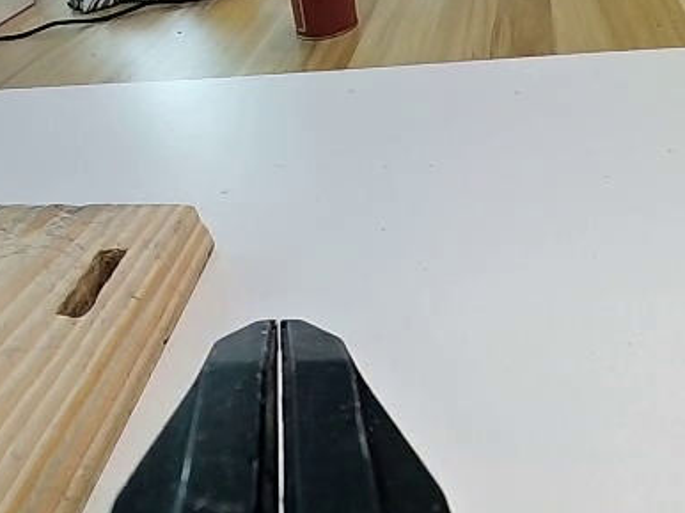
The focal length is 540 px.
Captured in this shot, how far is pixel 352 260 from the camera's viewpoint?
23.4 cm

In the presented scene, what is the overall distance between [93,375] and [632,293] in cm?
18.8

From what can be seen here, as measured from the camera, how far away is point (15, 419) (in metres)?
0.15

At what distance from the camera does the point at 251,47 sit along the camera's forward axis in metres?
0.46

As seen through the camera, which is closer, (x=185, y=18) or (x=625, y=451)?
(x=625, y=451)

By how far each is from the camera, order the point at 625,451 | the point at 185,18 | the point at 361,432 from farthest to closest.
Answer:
the point at 185,18
the point at 625,451
the point at 361,432

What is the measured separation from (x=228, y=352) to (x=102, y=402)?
11.1 centimetres

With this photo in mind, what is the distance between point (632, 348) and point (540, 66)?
20.2cm

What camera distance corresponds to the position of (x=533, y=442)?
0.16 m

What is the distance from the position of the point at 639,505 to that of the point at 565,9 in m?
0.36

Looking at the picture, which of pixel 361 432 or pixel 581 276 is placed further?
pixel 581 276

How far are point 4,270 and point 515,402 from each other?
0.652 ft

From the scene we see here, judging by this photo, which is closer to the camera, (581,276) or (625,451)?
(625,451)

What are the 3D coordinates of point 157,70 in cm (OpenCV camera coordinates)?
(-15.5, -15.4, 45.3)

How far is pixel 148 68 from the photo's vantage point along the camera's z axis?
459 millimetres

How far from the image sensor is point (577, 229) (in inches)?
9.17

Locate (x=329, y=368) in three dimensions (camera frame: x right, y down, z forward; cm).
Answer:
(-0.2, 1.6, 7.7)

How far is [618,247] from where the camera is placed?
0.22m

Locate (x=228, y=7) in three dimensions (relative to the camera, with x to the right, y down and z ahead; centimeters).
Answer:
(-11.2, -23.7, 53.9)

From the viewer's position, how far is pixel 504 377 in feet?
0.60

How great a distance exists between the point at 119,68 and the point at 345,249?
34.2 cm

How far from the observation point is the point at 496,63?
1.130 feet

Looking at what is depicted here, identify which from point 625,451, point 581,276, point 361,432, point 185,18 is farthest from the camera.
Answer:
point 185,18
